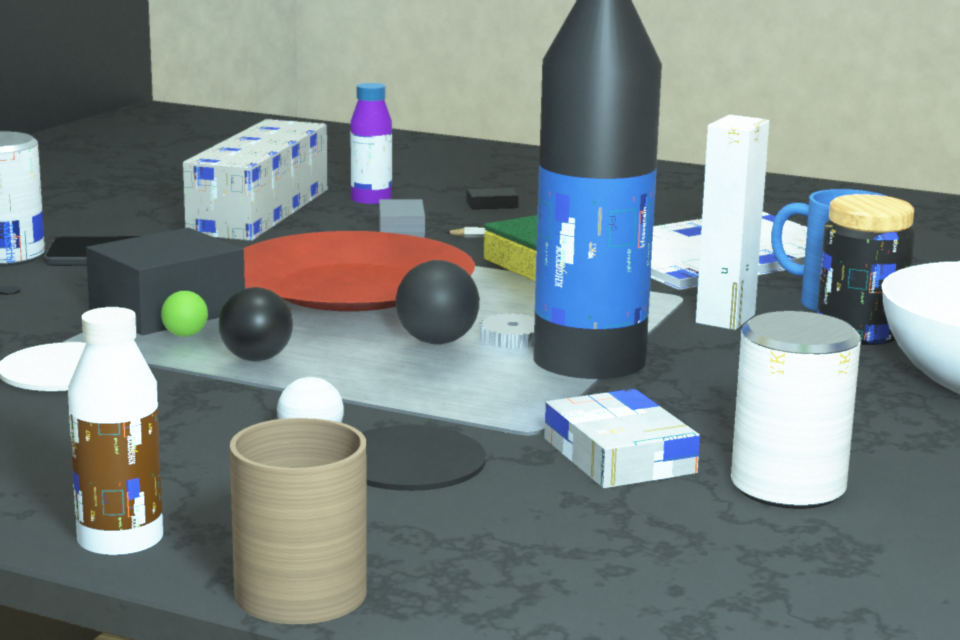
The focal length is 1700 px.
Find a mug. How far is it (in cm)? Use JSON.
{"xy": [299, 519], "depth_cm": 90.4}
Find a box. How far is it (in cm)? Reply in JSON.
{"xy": [621, 438], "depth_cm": 110.8}
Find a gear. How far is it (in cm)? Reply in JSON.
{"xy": [508, 330], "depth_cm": 135.3}
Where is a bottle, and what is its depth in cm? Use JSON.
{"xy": [371, 146], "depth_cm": 175.8}
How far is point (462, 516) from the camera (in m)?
1.06
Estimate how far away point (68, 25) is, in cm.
209.6
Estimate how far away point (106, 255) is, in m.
1.38
